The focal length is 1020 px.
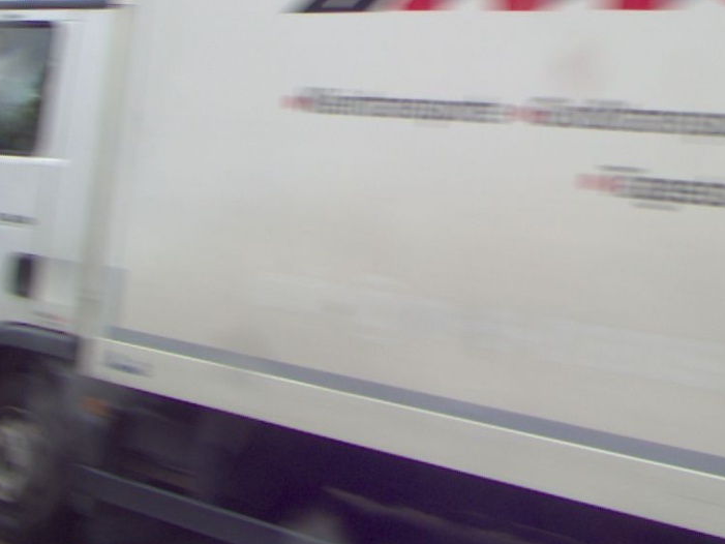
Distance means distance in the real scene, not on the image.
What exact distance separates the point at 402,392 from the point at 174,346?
1.01 metres

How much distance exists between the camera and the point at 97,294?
4.52 metres

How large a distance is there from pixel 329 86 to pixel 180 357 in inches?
43.6

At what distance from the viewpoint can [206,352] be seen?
12.4 ft

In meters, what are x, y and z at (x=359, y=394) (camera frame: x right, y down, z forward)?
(0.00, 0.39, 3.38)

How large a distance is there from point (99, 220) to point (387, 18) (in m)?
1.69

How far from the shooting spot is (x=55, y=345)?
4.46m

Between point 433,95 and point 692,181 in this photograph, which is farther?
point 433,95

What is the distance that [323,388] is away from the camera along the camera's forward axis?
346 cm

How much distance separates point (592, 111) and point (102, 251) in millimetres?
2382

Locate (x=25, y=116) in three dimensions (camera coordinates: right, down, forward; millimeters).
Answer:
(-1485, -665, 4730)

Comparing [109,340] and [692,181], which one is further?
[109,340]

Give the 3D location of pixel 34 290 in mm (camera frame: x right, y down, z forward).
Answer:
(-1434, 76, 4685)

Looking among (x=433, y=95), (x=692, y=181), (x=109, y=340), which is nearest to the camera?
(x=692, y=181)

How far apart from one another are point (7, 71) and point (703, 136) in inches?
123

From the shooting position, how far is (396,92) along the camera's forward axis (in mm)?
3424

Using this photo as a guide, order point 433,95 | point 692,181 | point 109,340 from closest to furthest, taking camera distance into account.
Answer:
point 692,181 → point 433,95 → point 109,340

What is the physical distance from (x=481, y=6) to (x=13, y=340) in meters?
2.57

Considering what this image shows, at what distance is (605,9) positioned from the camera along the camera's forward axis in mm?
3007

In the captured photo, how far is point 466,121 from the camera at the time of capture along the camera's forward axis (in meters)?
3.21

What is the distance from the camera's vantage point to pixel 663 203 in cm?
286

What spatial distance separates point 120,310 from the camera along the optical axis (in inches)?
161
